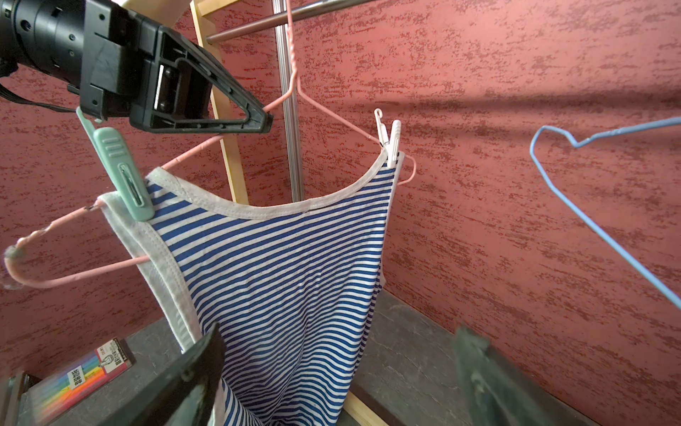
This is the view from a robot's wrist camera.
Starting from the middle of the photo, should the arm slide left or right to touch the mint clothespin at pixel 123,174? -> Left
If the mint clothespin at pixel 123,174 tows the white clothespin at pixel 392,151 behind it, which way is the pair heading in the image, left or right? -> Left
